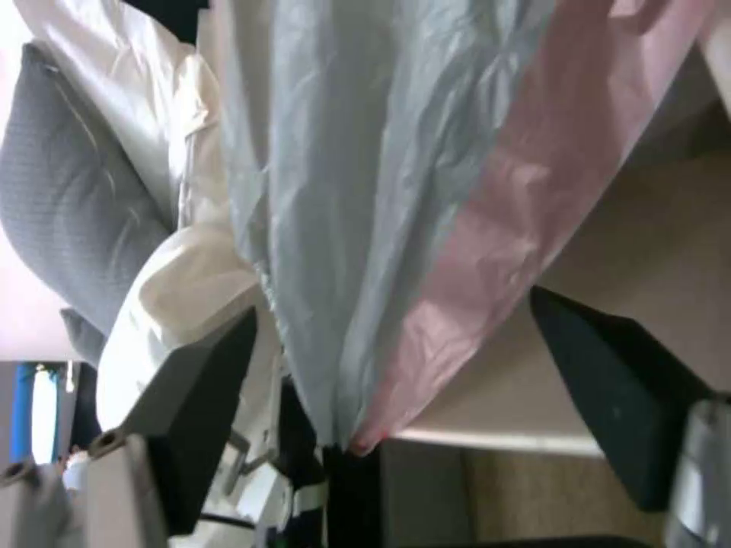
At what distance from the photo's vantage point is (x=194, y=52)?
2.133ft

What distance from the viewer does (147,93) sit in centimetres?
62.5

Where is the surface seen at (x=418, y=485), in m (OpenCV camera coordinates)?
(0.091, 0.282, 0.654)

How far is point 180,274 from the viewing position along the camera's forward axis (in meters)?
0.401

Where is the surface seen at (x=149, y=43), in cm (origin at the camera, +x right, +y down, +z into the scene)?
(-36.2, -28.8, 61.4)

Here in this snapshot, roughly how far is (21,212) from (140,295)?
44.4cm

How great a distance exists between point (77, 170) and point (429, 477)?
27.83 inches

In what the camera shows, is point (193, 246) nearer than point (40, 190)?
Yes

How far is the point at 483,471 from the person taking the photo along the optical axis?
2.223 ft

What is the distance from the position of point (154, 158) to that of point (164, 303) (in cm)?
37.7

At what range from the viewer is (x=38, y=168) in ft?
1.933

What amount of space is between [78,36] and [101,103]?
0.255 feet

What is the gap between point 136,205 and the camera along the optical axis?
0.637m

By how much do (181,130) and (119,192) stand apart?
13.5cm

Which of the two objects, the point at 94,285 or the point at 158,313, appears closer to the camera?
the point at 158,313

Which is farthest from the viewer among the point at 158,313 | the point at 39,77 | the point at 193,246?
the point at 39,77

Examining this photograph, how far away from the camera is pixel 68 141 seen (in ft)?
1.927

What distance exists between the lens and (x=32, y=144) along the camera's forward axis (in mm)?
586

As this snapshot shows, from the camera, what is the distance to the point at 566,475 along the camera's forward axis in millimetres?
537

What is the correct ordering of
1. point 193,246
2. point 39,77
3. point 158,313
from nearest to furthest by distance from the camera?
point 158,313, point 193,246, point 39,77

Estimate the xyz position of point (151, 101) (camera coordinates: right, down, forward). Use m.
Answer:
(-0.366, -0.220, 0.628)

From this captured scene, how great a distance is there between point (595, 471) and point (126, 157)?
0.838 meters

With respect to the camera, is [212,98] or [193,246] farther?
[212,98]
